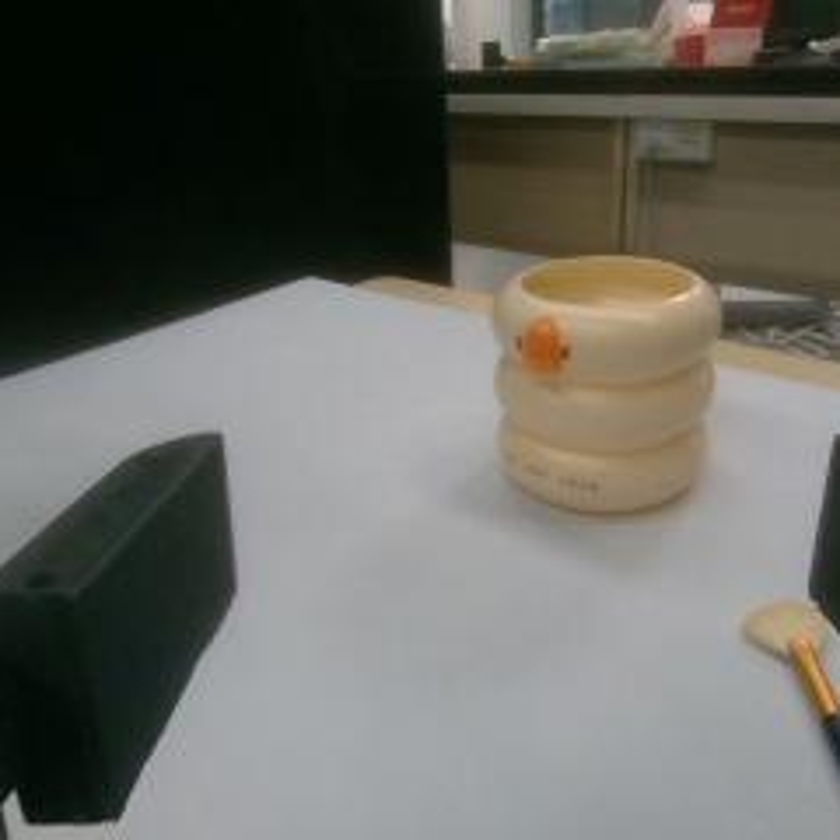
1. width of the pot?
Around 9.7 cm across.
2. How far away does the pot sit from the point where this was shot?
The camera is 31.9 cm from the pot.
3. Work out how far the brush is from the camera's viewpoint.
Roughly 24.8 cm.
